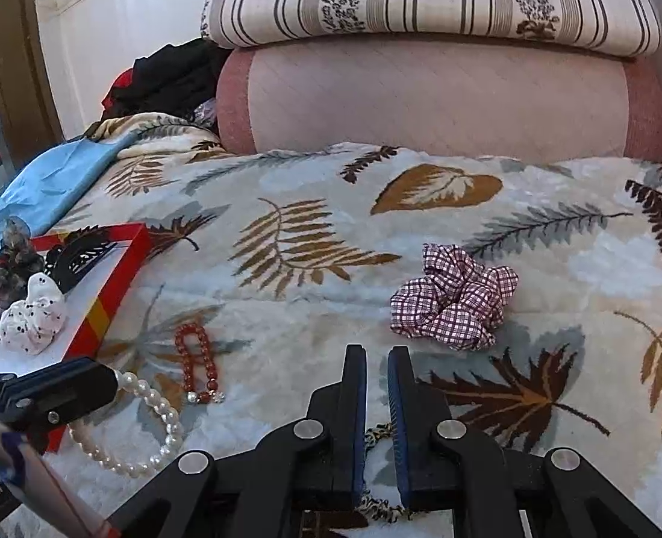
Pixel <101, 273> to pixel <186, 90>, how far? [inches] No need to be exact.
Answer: around 20 inches
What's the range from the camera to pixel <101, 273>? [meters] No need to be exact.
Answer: around 0.35 meters
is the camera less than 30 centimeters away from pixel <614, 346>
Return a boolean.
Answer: true
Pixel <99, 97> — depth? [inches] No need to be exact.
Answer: around 40 inches
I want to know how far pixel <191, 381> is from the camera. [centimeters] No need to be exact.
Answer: around 25 centimeters
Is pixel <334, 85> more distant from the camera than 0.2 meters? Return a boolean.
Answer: true
